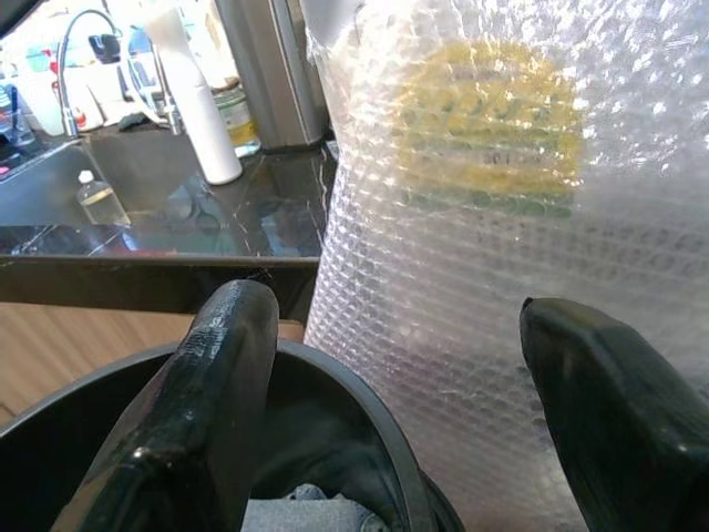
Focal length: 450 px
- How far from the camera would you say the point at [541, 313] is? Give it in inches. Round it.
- 4 in.
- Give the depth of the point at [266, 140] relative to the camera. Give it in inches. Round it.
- 28 in.
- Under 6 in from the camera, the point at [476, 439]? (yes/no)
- No
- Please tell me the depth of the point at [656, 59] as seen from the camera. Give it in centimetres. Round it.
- I'd say 13 cm.
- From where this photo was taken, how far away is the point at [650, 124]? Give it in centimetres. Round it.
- 14 cm.
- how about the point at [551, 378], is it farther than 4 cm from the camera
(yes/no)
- Yes
